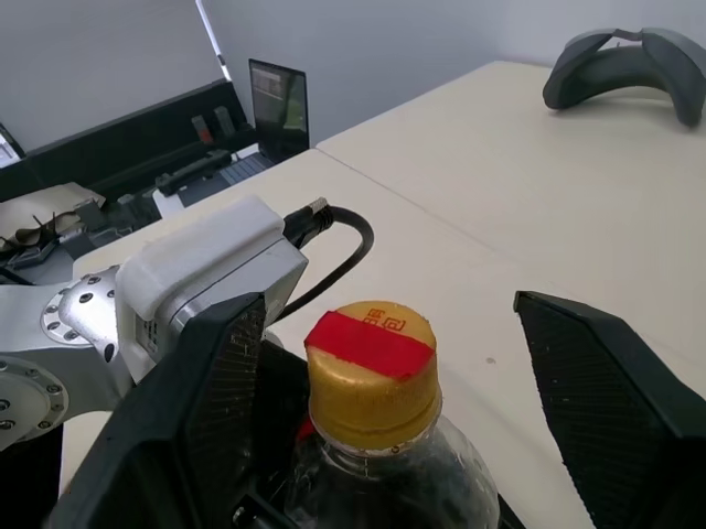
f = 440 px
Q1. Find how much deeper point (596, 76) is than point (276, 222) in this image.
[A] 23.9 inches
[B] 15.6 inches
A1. B

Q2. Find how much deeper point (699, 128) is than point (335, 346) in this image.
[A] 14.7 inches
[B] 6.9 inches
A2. A

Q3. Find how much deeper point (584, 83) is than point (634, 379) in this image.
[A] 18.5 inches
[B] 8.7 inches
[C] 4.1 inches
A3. A

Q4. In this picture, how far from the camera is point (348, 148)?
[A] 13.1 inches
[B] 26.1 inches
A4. B

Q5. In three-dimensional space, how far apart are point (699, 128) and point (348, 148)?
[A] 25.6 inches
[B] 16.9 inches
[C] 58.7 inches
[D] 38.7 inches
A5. B

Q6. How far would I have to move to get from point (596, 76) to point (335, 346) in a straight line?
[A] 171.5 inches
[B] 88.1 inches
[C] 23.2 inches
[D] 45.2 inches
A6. C

